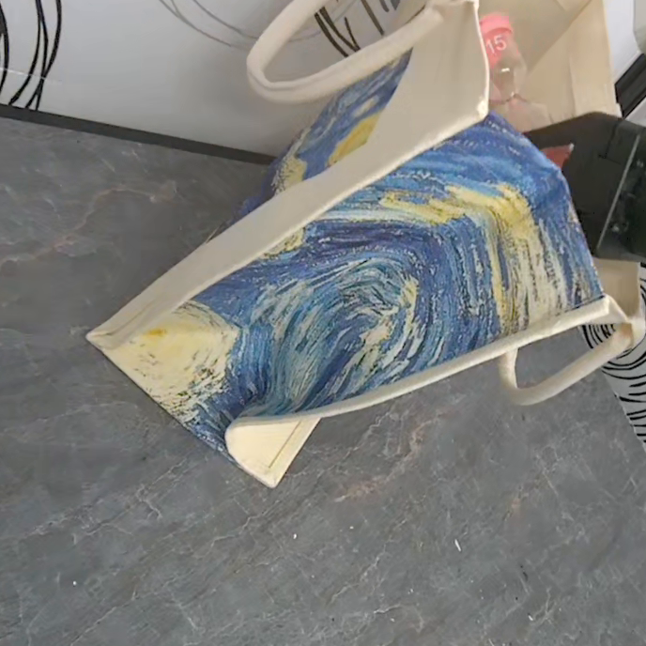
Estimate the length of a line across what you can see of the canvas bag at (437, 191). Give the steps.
Real size ≈ 38.9 cm
Opposite edges: (169, 411), (609, 52)
Apparent size = √((609 - 169)² + (411 - 52)²) = 568 px
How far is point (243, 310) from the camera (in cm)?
40.2
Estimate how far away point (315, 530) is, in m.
0.447
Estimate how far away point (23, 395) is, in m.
0.381
